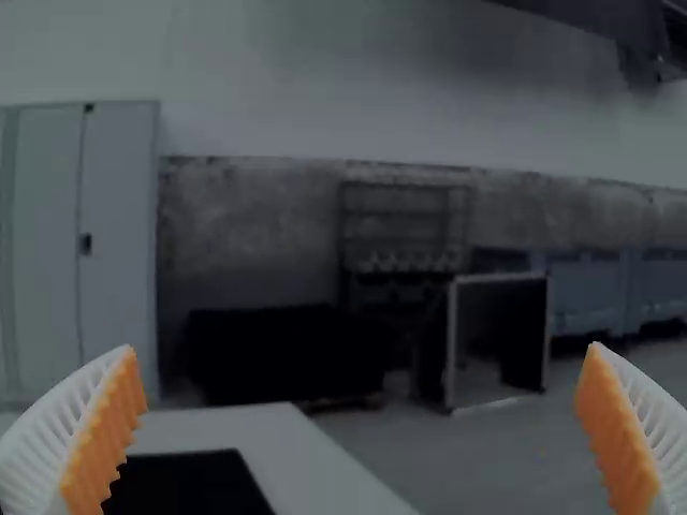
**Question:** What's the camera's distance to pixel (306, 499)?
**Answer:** 0.77 metres

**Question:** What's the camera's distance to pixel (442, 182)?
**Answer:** 4.50 metres

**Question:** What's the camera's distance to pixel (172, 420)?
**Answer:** 1.09 metres

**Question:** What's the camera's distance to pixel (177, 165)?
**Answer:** 3.81 metres

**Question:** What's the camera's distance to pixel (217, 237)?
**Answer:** 3.98 metres

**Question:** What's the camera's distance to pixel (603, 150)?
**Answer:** 5.13 metres

